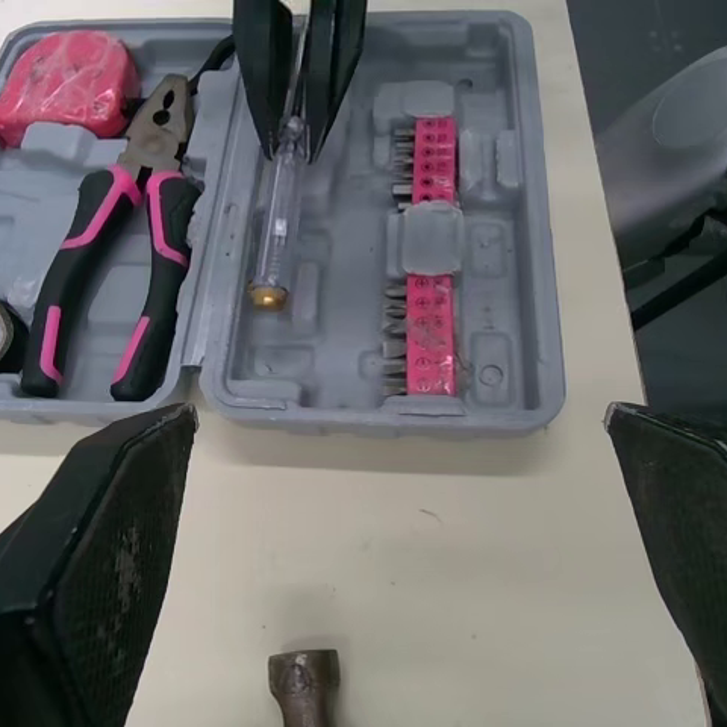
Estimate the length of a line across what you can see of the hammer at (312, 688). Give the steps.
Physical size ≈ 2.0 cm
Edge pixels: (270, 688), (336, 688)
Size in pixels = 336 - 270 = 66 px
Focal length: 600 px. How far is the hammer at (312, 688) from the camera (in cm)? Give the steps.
Distance from the camera = focal length × physical size / size in pixels = 600 × 2.0 / 66 = 18.2 cm
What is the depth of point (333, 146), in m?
0.24
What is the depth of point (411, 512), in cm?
19.7
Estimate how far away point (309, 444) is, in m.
0.21
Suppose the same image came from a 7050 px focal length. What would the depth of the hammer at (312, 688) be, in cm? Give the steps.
Distance from the camera = focal length × physical size / size in pixels = 7050 × 2.0 / 66 = 213.6 cm
